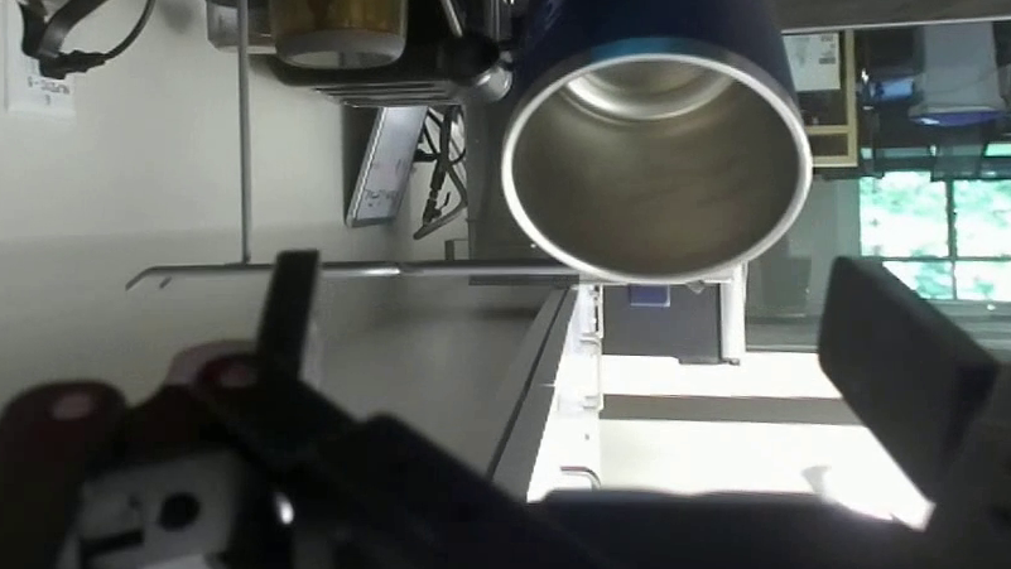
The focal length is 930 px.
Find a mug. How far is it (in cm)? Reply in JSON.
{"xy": [659, 107], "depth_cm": 32.6}
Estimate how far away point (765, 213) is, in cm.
28.3
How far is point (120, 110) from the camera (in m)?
0.72
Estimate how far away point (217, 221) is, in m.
0.90
